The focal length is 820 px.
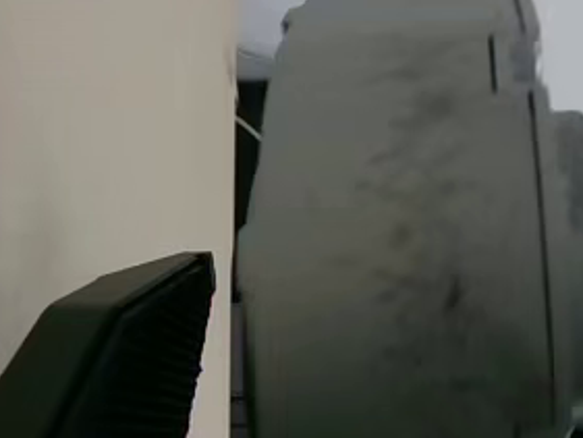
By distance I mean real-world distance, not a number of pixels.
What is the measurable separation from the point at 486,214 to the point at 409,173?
0.034ft

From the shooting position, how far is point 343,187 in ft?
0.307

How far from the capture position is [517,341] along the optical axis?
0.273 feet

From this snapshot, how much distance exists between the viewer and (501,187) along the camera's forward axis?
89 millimetres

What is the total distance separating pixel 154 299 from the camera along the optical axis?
0.281 ft

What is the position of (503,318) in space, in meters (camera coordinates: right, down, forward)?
(0.022, 0.011, 0.084)

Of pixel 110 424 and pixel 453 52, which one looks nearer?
pixel 110 424

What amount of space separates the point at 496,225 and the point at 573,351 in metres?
0.016

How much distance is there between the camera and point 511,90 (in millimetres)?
98

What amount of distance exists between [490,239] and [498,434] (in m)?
0.021

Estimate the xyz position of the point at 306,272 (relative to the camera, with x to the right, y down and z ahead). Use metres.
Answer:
(0.002, 0.006, 0.090)

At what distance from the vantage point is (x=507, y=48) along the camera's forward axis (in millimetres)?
103

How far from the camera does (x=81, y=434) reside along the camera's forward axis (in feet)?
0.222

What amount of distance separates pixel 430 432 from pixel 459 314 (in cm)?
1.3

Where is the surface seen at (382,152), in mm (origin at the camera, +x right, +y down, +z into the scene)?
(11, -8, 95)

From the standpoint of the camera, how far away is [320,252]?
3.56 inches

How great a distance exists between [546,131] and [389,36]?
0.091ft

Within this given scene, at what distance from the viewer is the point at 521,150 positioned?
0.301 ft
